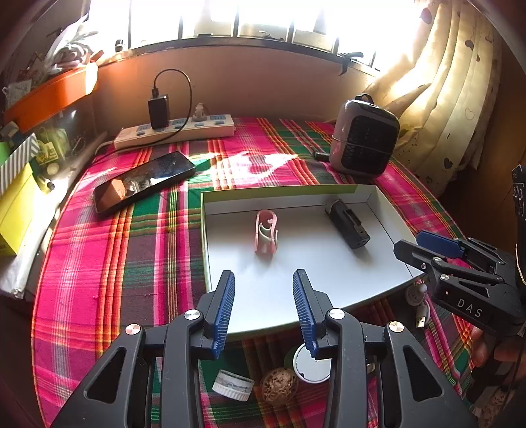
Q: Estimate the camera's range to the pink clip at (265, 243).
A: 20.7 cm
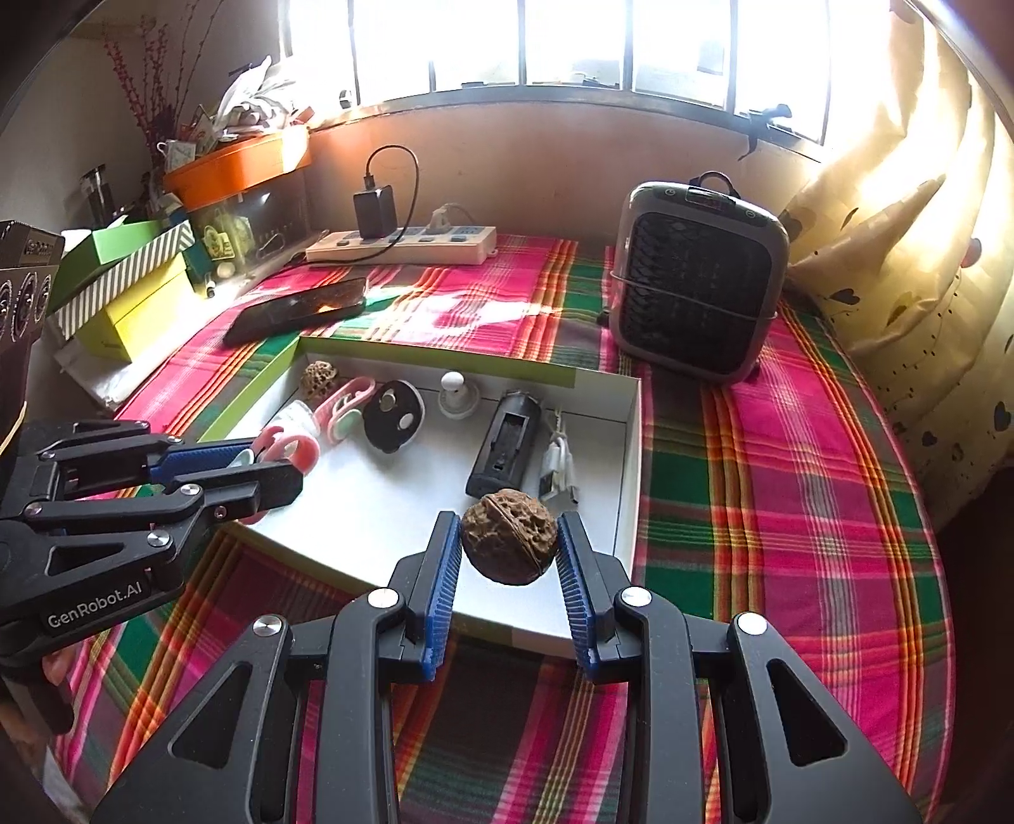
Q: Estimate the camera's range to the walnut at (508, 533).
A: 10.6 cm
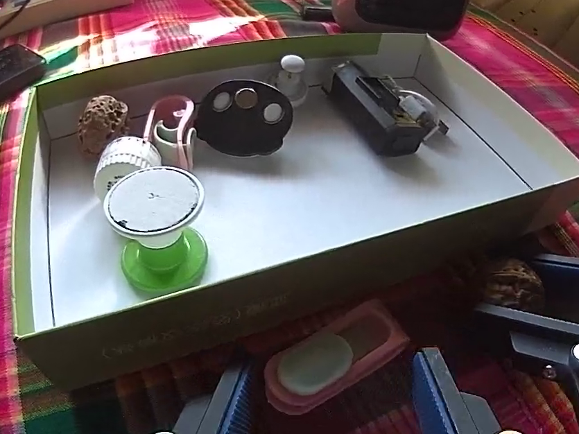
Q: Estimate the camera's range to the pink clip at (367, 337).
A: 13.1 cm
